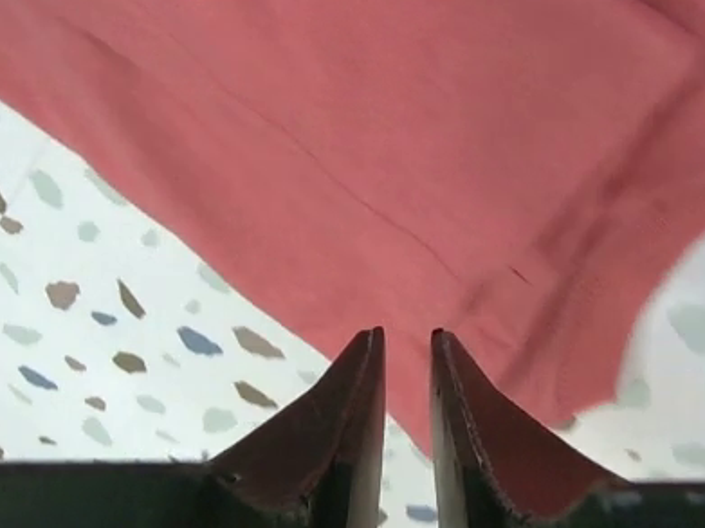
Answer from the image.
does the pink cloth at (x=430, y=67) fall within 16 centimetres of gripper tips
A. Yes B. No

A

